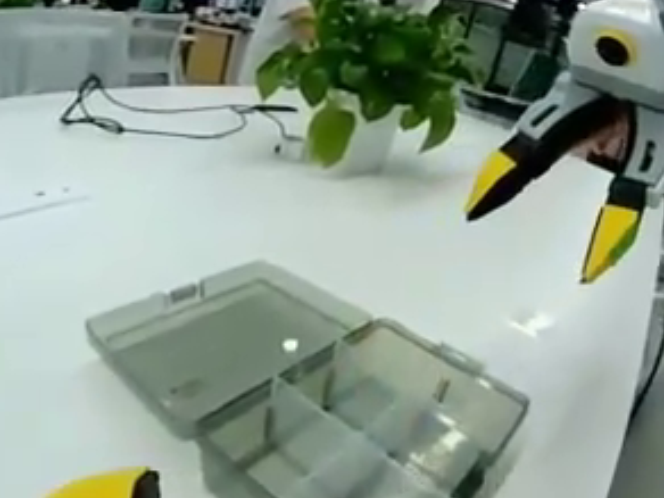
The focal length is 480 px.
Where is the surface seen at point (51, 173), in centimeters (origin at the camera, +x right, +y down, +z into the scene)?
(-36.4, -9.6, 53.4)

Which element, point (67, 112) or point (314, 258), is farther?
point (67, 112)

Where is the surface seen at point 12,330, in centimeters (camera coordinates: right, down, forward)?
(-23.3, 5.5, 28.5)

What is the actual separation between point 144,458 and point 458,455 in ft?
0.610

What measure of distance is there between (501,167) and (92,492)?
0.276 metres

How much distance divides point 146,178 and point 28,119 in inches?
15.15

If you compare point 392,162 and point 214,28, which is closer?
point 392,162

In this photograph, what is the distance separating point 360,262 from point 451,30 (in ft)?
1.389

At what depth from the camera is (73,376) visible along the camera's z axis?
0.878 feet

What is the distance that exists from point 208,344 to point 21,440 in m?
0.135

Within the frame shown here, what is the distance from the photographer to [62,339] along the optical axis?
0.293 meters

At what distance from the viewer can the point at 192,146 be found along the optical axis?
73.2 centimetres

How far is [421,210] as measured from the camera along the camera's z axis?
2.223ft

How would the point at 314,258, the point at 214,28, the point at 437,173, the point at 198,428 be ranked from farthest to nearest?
the point at 214,28, the point at 437,173, the point at 314,258, the point at 198,428

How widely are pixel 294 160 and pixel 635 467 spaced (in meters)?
0.643

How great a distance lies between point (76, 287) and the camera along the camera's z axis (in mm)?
349

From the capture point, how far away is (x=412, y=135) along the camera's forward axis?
117.8 centimetres

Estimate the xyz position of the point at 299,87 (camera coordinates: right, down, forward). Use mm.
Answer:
(-54, -240, 688)

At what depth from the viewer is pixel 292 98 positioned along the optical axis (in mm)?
1228

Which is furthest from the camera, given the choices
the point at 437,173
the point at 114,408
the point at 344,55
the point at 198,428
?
the point at 437,173

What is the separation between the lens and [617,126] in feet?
0.900

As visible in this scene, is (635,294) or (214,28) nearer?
(635,294)

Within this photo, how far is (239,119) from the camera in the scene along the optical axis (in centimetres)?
95.3
